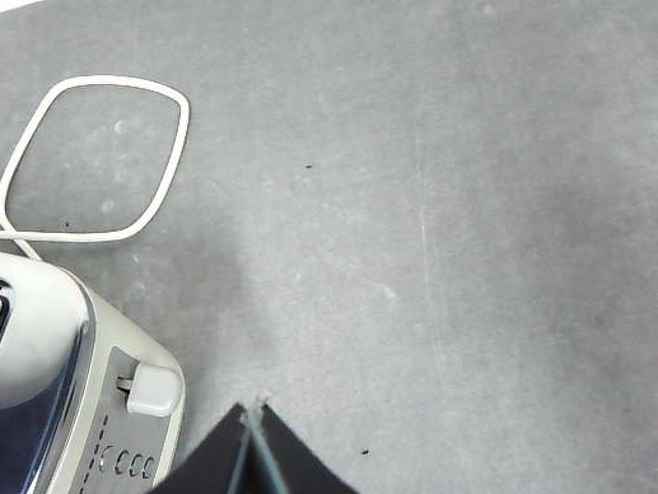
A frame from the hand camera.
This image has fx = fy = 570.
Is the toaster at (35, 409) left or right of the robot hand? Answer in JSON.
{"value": "left"}
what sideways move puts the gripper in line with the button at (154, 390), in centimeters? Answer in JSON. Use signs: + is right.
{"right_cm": -5.8}
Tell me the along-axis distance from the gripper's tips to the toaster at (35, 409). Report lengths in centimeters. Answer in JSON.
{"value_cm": 12.5}
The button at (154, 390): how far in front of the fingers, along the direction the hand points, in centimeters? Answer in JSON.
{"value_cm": 16.1}
